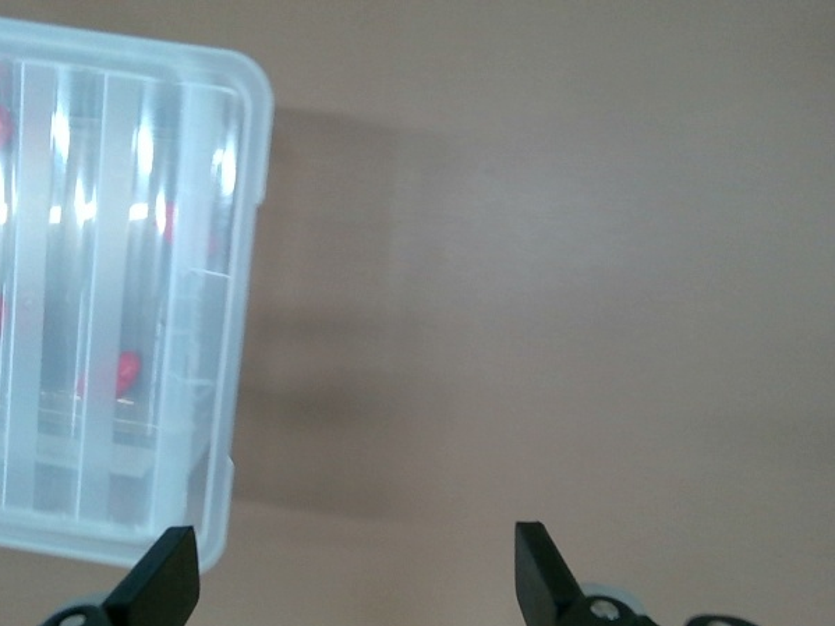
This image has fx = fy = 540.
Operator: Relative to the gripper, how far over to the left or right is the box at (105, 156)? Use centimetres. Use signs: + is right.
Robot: -19.3
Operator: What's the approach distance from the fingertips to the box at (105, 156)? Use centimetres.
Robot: 24.2
